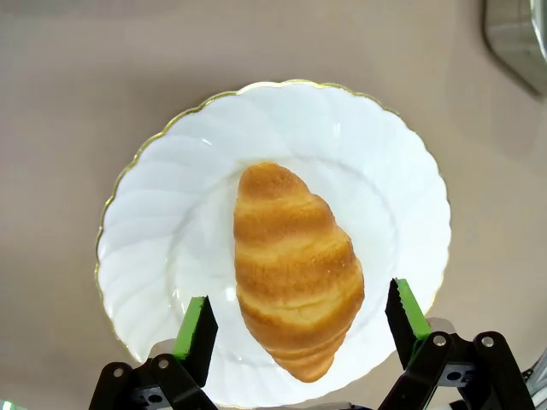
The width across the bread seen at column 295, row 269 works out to 6.7 cm.
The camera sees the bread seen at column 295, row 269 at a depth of 13.9 cm.
